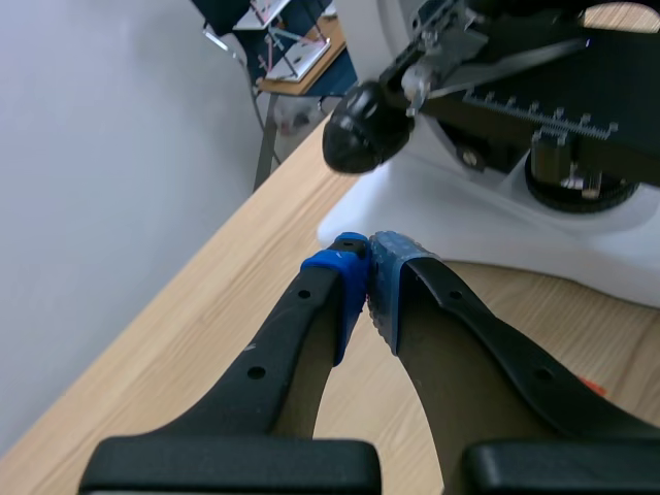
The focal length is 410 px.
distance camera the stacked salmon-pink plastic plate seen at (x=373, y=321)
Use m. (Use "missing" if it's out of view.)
missing

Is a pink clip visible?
No.

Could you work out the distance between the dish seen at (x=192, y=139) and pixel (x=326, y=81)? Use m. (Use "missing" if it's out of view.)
missing

